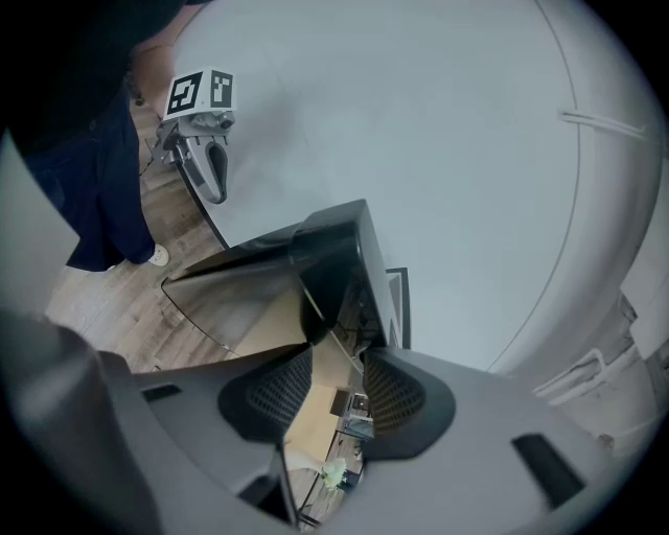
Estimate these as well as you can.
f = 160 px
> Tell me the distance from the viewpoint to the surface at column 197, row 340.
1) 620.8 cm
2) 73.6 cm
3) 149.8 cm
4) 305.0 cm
2
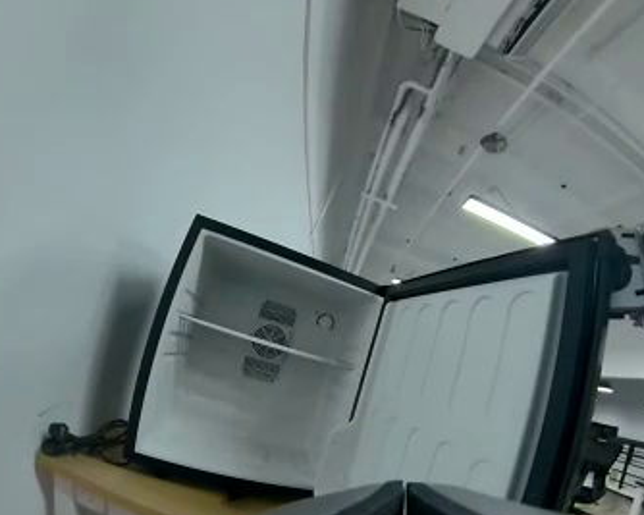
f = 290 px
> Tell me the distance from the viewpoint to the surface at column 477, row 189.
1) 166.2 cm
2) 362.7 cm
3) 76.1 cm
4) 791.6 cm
2
